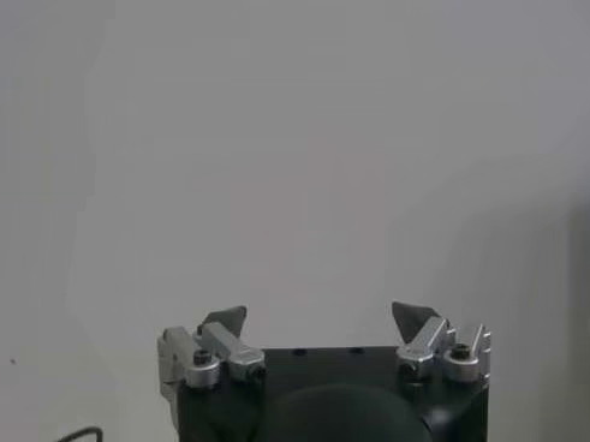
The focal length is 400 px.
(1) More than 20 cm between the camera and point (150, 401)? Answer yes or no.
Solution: Yes.
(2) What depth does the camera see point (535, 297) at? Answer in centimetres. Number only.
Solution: 53.1
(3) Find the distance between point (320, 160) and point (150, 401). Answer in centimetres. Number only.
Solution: 37.6
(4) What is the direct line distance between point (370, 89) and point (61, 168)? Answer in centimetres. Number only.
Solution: 42.8
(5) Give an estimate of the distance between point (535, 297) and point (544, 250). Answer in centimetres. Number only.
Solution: 6.8
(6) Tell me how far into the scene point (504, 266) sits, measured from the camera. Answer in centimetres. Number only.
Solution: 53.5
